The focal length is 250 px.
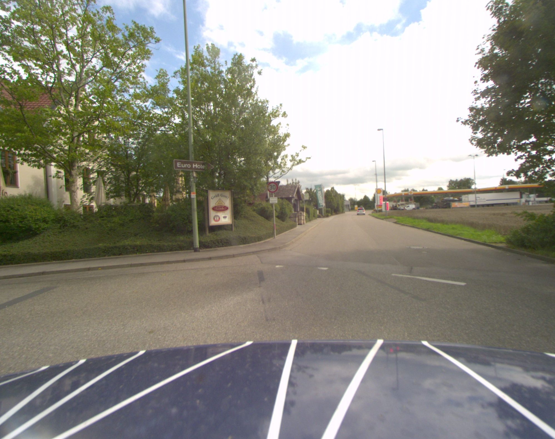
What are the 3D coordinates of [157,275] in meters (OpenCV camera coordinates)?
(-3.28, 1.54, 7.31)

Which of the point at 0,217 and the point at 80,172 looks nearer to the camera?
the point at 0,217

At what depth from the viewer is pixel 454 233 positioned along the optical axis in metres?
13.4

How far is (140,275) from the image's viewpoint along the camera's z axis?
24.3 feet

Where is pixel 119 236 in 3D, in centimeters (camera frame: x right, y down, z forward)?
(-548, 59, 932)

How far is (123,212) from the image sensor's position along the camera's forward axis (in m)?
10.2

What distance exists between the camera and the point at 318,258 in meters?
9.22

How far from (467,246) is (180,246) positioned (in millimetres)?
11830

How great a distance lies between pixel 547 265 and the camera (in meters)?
6.57

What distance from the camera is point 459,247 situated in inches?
405

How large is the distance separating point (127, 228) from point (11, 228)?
9.59ft

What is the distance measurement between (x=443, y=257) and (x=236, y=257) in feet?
23.5

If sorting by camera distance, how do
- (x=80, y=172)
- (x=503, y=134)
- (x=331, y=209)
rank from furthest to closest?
(x=331, y=209) → (x=80, y=172) → (x=503, y=134)

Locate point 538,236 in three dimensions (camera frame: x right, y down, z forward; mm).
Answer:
(8441, 542, 7588)

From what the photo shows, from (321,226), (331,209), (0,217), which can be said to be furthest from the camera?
(331,209)

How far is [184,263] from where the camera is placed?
8.28 m

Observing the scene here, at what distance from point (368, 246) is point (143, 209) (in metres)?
9.71

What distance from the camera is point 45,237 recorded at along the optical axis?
8953mm

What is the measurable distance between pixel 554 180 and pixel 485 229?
6.15 metres

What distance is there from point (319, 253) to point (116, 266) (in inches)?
274

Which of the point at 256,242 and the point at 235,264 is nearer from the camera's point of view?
the point at 235,264

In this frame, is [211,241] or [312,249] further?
[312,249]

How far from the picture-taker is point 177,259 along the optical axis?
8972mm
